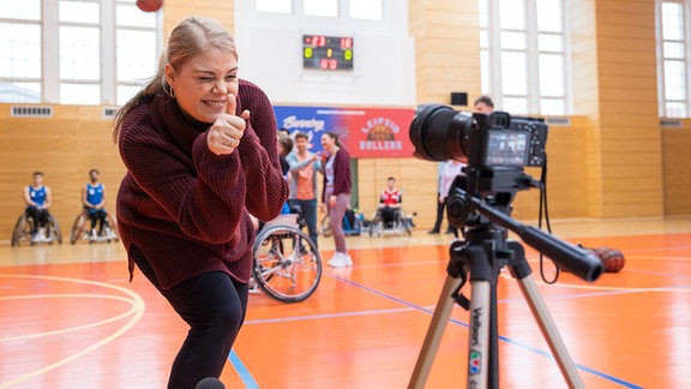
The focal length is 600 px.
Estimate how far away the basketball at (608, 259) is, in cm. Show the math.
Endpoints: (592, 249), (624, 266)
Actual size ≈ 35.7 cm
Size in the image = √((624 - 592)² + (266 - 249)²) = 36 px
Distance from the camera = focal length · actual size / size in the image = 600 · 35.7 / 36 = 595.0 cm
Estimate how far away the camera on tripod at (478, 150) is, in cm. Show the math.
Endpoints: (408, 134), (546, 157)
Actual size ≈ 34.3 cm
Size in the image = √((546 - 408)² + (157 - 134)²) = 140 px
Distance from the camera = focal length · actual size / size in the image = 600 · 34.3 / 140 = 147.0 cm
